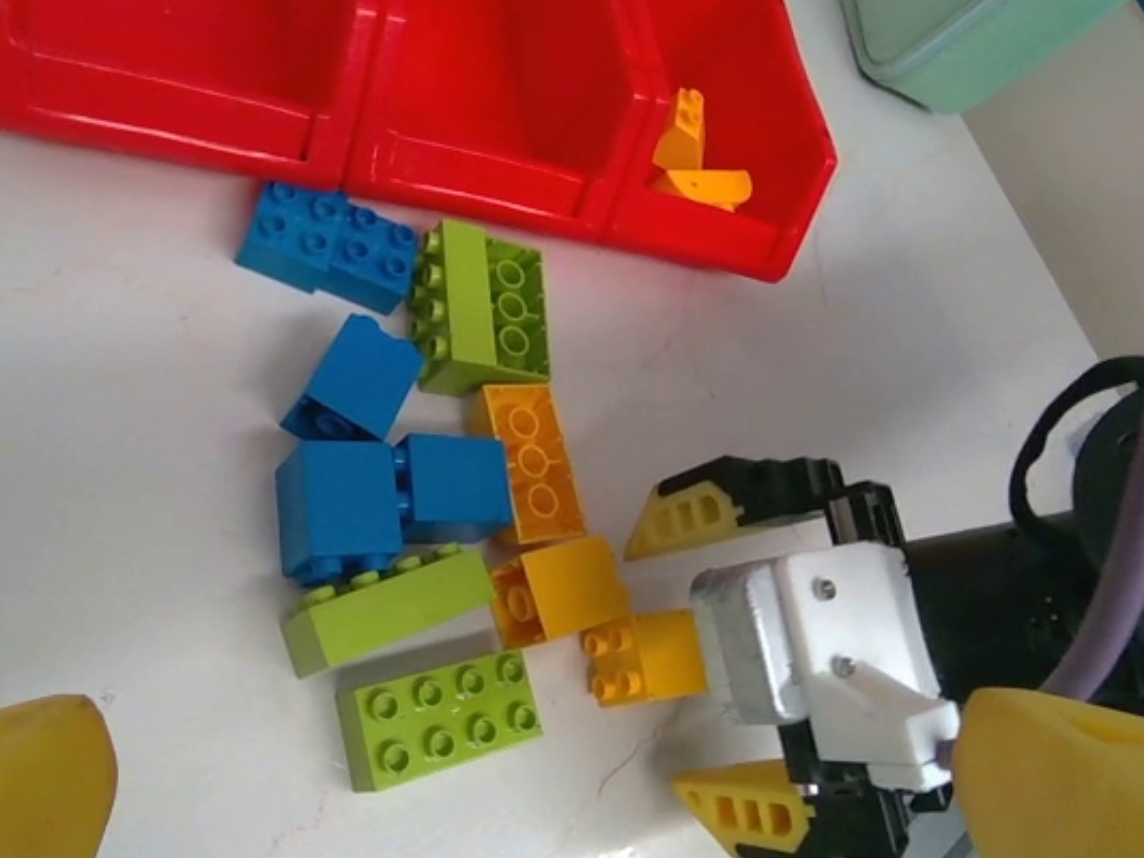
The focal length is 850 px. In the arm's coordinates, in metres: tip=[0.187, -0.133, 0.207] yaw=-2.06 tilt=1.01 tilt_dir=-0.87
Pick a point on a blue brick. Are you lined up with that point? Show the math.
Blue brick: at (355, 392)
Spot straight below the gripper: (192, 796)
Offset right in the image ~ 0.028 m
Offset up in the image ~ 0.126 m
Image right, in the arm's axes = (cos(yaw), sin(yaw)) = (cos(-2.06), sin(-2.06)) = (-0.470, -0.883)
Image up, in the arm's axes = (-sin(yaw), cos(yaw)) = (0.883, -0.470)
Move = offset right * image right + offset up * image up = 0.028 * (-0.470, -0.883) + 0.126 * (0.883, -0.470) = (0.098, -0.084) m
New position = tip + move = (0.187, -0.133) + (0.098, -0.084) = (0.285, -0.217) m
Distance to move = sqrt(0.098**2 + (-0.084)**2) = 0.129 m
Lined up (within 0.02 m)? 0.129 >= 0.02, so no
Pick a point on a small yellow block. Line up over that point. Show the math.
Small yellow block: at (648, 654)
Spot straight below the gripper: (192, 796)
Offset right in the image ~ 0.147 m
Offset up in the image ~ 0.049 m
Image right, in the arm's axes = (cos(yaw), sin(yaw)) = (cos(-2.06), sin(-2.06)) = (-0.470, -0.883)
Image up, in the arm's axes = (-sin(yaw), cos(yaw)) = (0.883, -0.470)
Move = offset right * image right + offset up * image up = 0.147 * (-0.470, -0.883) + 0.049 * (0.883, -0.470) = (-0.026, -0.153) m
New position = tip + move = (0.187, -0.133) + (-0.026, -0.153) = (0.161, -0.286) m
Distance to move = sqrt((-0.026)**2 + (-0.153)**2) = 0.155 m
Lined up already (within 0.02 m)? 0.155 >= 0.02, so no
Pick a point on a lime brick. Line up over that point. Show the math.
Lime brick: at (413, 725)
Spot straight below the gripper: (192, 796)
Offset right in the image ~ 0.061 m
Offset up in the image ~ 0.021 m
Image right, in the arm's axes = (cos(yaw), sin(yaw)) = (cos(-2.06), sin(-2.06)) = (-0.470, -0.883)
Image up, in the arm's axes = (-sin(yaw), cos(yaw)) = (0.883, -0.470)
Move = offset right * image right + offset up * image up = 0.061 * (-0.470, -0.883) + 0.021 * (0.883, -0.470) = (-0.010, -0.064) m
New position = tip + move = (0.187, -0.133) + (-0.010, -0.064) = (0.177, -0.197) m
Distance to move = sqrt((-0.010)**2 + (-0.064)**2) = 0.065 m
Lined up already (within 0.02 m)? 0.065 >= 0.02, so no
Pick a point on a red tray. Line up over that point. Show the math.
Red tray: at (452, 59)
Spot straight below the gripper: (192, 796)
Offset right in the image ~ 0.068 m
Offset up in the image ~ 0.333 m
Image right, in the arm's axes = (cos(yaw), sin(yaw)) = (cos(-2.06), sin(-2.06)) = (-0.470, -0.883)
Image up, in the arm's axes = (-sin(yaw), cos(yaw)) = (0.883, -0.470)
Move = offset right * image right + offset up * image up = 0.068 * (-0.470, -0.883) + 0.333 * (0.883, -0.470) = (0.262, -0.217) m
New position = tip + move = (0.187, -0.133) + (0.262, -0.217) = (0.449, -0.350) m
Distance to move = sqrt(0.262**2 + (-0.217)**2) = 0.340 m
Lined up already (within 0.02 m)? 0.340 >= 0.02, so no
